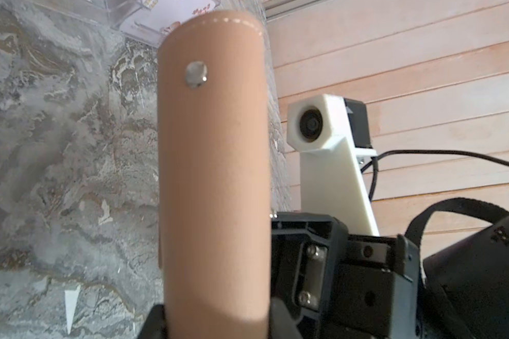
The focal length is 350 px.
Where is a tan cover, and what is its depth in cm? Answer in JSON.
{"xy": [210, 118], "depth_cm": 8.1}
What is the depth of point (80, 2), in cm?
22.0
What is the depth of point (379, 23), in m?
0.753
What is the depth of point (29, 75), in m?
0.178
